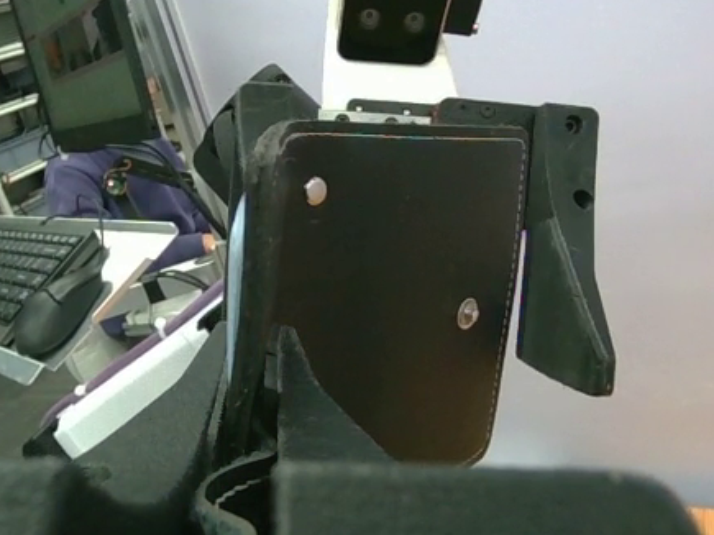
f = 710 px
depth of the spot at pixel (127,238) -> 68.6 cm
depth of the spot at pixel (10,123) -> 399.9 cm
depth of the spot at pixel (227,64) -> 71.4 cm
